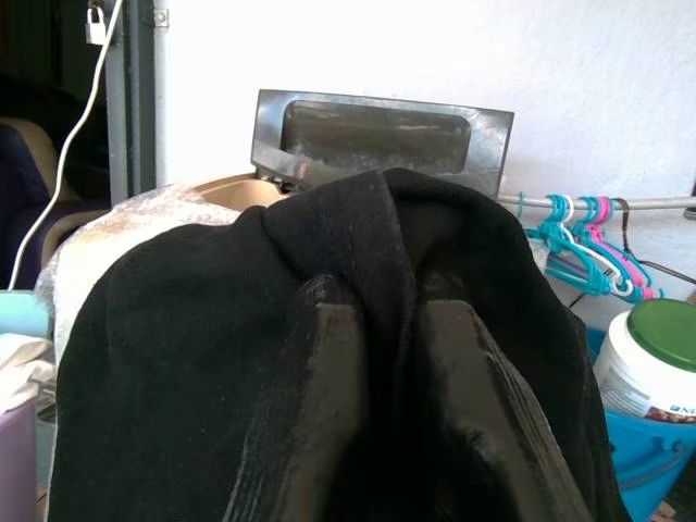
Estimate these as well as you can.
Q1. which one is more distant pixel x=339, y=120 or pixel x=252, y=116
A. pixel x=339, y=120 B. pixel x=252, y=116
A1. B. pixel x=252, y=116

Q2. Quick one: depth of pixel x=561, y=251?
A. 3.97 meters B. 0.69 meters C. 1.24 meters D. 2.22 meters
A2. B. 0.69 meters

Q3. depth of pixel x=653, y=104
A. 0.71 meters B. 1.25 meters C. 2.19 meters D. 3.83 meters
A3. A. 0.71 meters

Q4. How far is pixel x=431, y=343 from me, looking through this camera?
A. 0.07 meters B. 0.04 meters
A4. A. 0.07 meters

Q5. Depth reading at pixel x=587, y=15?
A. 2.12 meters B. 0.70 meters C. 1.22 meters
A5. B. 0.70 meters

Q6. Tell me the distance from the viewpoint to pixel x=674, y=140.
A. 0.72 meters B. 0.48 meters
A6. A. 0.72 meters

